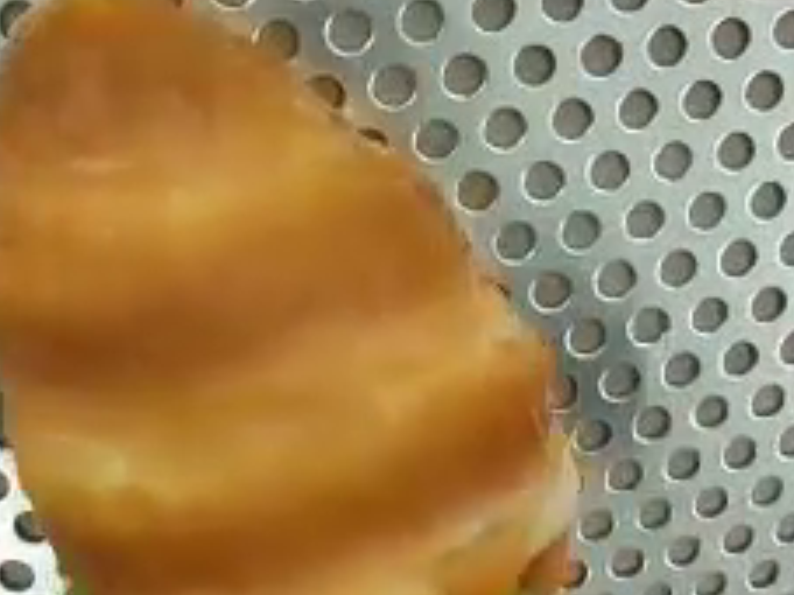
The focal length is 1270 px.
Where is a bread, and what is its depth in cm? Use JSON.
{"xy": [292, 463], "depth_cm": 11.2}
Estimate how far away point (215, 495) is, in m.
0.111
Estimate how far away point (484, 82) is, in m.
0.142
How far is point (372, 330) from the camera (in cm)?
11.4
